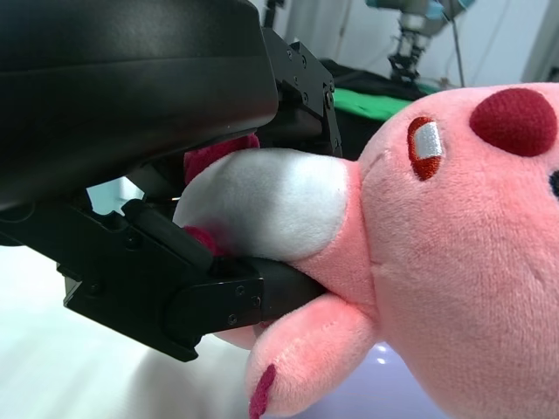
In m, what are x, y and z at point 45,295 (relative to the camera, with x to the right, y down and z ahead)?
(-0.188, 0.068, 0.271)

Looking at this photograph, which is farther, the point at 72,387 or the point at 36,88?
the point at 72,387

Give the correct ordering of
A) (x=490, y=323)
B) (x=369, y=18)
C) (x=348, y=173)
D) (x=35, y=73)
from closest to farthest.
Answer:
1. (x=35, y=73)
2. (x=490, y=323)
3. (x=348, y=173)
4. (x=369, y=18)

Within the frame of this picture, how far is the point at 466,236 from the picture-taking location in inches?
3.18

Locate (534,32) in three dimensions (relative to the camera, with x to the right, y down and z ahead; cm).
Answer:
(129.7, -91.7, 177.4)

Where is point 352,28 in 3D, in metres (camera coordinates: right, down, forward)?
(0.374, -0.995, 1.886)

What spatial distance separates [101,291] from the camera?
8.0 centimetres

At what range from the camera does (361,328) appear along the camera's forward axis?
0.334 feet

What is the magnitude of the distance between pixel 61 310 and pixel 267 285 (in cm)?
23.7

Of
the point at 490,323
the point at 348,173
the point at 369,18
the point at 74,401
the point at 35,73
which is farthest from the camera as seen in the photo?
the point at 369,18

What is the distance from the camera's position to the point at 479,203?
8.2cm

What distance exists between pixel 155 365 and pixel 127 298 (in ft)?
0.612

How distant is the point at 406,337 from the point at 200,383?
0.188 meters

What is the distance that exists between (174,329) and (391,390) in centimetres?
23.2

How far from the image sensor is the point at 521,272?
0.244 feet

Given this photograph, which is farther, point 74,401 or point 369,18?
point 369,18

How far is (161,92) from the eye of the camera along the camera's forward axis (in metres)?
0.065

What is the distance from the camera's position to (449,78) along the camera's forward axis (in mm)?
1783

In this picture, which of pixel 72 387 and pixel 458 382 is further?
pixel 72 387

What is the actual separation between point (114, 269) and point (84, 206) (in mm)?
16

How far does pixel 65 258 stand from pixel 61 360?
203 mm

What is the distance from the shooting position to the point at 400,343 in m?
0.097

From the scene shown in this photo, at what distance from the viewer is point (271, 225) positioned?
0.103m
